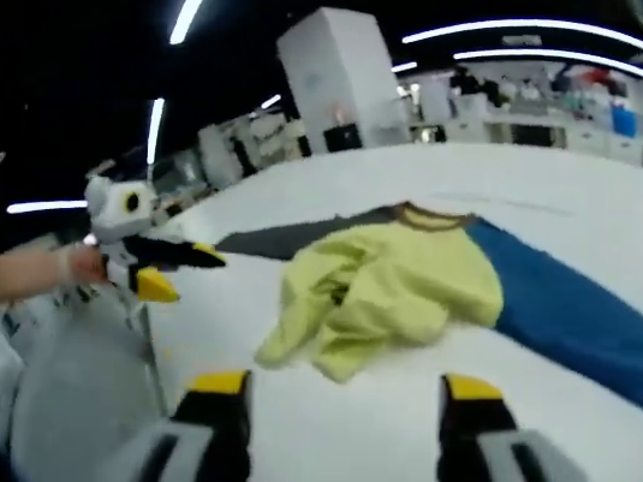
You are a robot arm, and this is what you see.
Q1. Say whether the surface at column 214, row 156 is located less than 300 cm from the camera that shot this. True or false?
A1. False

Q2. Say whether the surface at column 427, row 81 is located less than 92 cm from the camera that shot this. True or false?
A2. False

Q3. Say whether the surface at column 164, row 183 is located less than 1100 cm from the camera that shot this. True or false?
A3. True

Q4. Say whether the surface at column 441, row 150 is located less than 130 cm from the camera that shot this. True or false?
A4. True

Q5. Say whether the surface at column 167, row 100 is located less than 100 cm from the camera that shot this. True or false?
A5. False

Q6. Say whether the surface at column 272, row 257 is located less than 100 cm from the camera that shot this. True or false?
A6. True

